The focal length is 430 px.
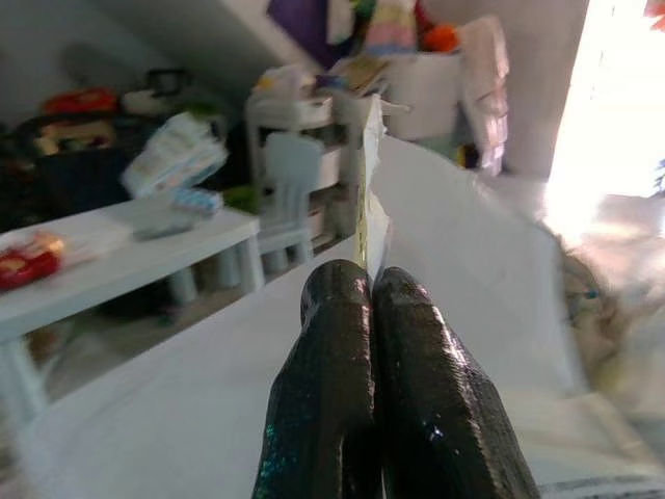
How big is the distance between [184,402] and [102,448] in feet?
0.147

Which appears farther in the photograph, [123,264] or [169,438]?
[123,264]

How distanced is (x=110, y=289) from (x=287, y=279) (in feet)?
2.333

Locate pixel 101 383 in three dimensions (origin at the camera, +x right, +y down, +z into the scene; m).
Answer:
(-0.146, 0.083, 0.260)

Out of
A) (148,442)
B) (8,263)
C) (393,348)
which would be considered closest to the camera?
(393,348)

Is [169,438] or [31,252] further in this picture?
[31,252]

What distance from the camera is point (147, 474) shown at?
202 mm

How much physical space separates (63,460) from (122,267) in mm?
850

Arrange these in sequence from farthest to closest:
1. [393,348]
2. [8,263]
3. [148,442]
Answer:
[8,263] → [148,442] → [393,348]

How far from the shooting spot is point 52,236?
0.943 m

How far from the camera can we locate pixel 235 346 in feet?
0.958

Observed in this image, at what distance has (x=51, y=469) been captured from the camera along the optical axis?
206mm

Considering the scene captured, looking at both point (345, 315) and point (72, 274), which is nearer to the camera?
point (345, 315)

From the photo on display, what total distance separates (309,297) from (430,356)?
0.098ft

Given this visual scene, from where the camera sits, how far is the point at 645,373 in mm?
229

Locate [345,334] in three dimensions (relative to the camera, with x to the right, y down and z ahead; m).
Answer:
(0.001, 0.013, 0.067)

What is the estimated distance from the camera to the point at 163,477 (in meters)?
0.201

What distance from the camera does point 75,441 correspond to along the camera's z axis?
0.220m

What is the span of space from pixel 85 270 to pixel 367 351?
1078mm

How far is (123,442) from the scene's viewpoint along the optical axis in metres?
0.220

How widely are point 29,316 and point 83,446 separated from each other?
786mm

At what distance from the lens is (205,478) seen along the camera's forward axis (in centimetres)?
20.0

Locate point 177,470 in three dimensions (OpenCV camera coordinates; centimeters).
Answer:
(-7.7, 10.7, 20.4)
